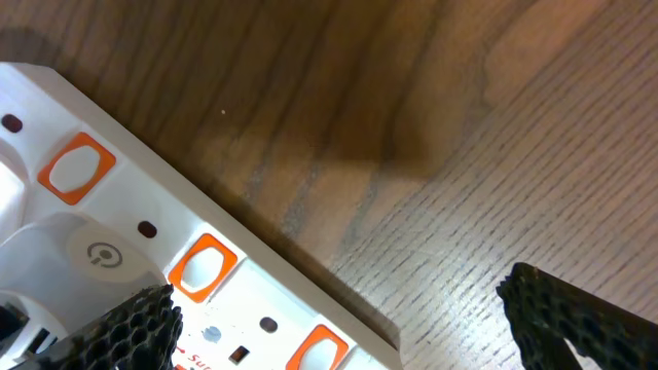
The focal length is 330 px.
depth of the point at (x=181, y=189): 12.4 centimeters.
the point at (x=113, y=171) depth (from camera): 11.4 centimeters.
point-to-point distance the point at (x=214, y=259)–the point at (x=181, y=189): 2.9 centimeters.
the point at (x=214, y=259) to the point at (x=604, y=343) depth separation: 6.0 centimeters.
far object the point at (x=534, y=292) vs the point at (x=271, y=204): The point at (x=271, y=204).
